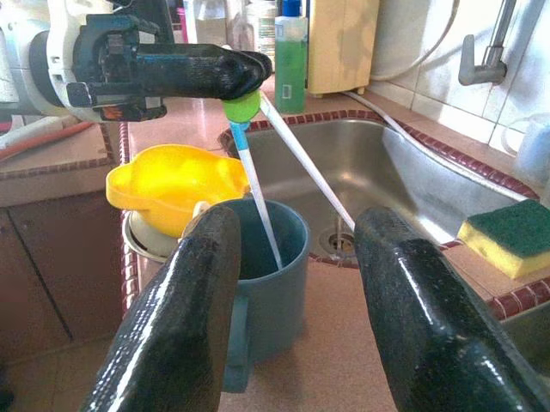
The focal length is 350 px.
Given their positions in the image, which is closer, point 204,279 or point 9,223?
point 204,279

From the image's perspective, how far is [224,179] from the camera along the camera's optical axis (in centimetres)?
36.9

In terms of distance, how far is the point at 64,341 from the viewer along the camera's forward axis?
1047mm

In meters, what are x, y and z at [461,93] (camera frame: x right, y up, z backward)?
(0.323, 0.189, -0.599)

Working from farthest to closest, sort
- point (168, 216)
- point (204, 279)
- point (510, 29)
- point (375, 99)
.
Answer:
point (375, 99)
point (510, 29)
point (168, 216)
point (204, 279)

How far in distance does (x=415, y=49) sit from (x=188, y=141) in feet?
1.552

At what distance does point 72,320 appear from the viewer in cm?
101.4

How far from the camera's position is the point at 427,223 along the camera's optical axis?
2.002 ft

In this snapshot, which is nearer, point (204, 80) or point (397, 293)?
point (397, 293)

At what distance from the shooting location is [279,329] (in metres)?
0.217

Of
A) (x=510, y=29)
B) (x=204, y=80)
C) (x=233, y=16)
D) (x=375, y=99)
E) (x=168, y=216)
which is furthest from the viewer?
(x=233, y=16)

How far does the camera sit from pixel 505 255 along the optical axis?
1.046ft

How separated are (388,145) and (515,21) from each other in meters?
0.263

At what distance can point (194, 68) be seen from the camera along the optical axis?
0.184 m

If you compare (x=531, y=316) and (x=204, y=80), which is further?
(x=531, y=316)

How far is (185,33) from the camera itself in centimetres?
100.3

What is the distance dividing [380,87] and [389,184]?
0.246m

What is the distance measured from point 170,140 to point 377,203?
0.416m

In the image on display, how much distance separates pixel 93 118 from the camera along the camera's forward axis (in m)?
0.208

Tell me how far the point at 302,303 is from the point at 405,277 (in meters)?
0.169

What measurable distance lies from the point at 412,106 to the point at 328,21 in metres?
0.242

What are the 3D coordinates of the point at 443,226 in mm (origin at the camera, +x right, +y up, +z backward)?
(282, -40, -582)

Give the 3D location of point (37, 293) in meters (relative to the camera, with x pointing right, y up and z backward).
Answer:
(-0.650, -0.250, -0.934)
